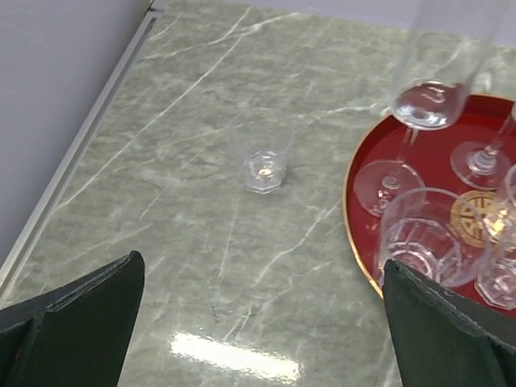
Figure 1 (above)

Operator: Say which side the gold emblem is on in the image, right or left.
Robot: right
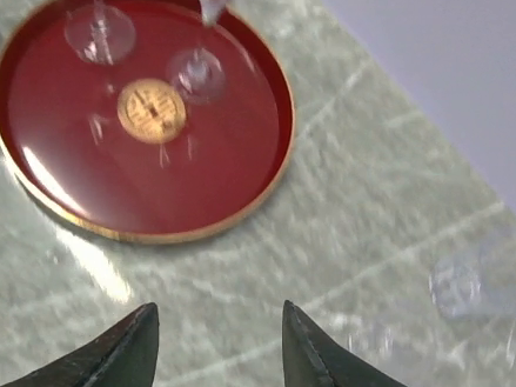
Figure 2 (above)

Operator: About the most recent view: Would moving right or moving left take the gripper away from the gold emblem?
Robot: right
